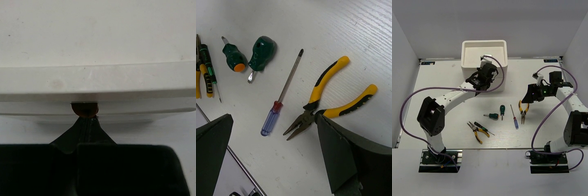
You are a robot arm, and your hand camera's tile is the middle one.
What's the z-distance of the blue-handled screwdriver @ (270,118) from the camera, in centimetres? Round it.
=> 29
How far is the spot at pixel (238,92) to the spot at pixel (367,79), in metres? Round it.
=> 0.25
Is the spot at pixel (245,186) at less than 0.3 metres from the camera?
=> no
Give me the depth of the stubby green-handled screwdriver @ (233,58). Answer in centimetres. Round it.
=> 30
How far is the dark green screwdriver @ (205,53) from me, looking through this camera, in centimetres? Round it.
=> 37
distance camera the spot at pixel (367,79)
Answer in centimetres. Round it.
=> 22
